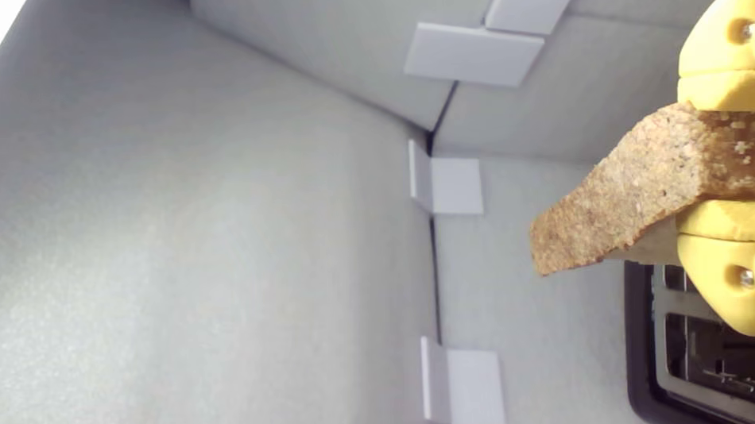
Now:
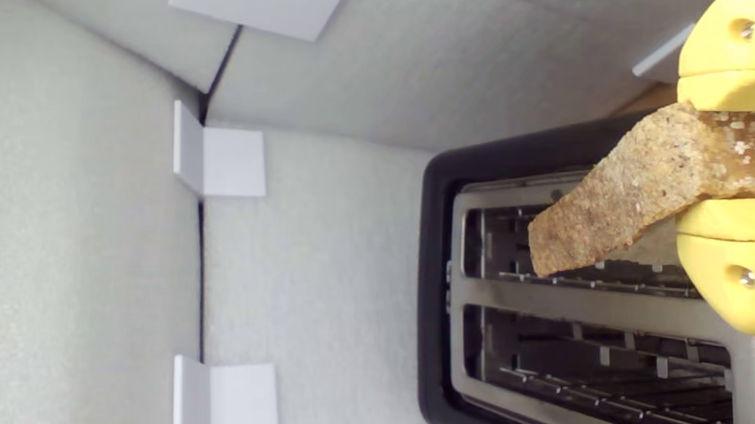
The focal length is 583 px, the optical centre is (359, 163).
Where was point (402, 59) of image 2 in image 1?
[601, 92]
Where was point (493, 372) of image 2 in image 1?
[696, 374]
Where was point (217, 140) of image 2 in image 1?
[442, 168]
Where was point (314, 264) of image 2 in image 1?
[528, 272]
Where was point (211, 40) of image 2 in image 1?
[435, 93]
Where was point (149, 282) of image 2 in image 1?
[398, 281]
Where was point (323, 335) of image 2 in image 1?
[539, 332]
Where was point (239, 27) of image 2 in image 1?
[456, 82]
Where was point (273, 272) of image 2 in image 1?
[493, 277]
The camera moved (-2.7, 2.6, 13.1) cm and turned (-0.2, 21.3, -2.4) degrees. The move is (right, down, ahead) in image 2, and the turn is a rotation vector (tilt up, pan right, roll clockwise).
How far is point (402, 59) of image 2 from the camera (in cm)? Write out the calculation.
Match in image 1: (601, 92)
Lens distortion: small
With the camera's turn undone = (601, 92) rotated by (0.2, -21.3, 2.4) degrees = (374, 101)
Parallax in y = 101 - 59 = 42 px
Pixels from centre = 101 - 163 = -62 px
Depth = (focal length * move down - pixels from centre * move ahead) / parallax = (583 * 2.6 - (-62) * 13.1) / 42 = (1515.8 - (-812.2)) / 42 = 2328 / 42 = 55.4 cm
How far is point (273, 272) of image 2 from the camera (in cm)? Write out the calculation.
Match in image 1: (493, 277)
Lens distortion: small
With the camera's turn undone = (493, 277) rotated by (0.2, -21.3, 2.4) degrees = (269, 274)
Parallax in x = 269 - 273 = -4 px, too small to triangulate
Depth ≈ 58.0 cm
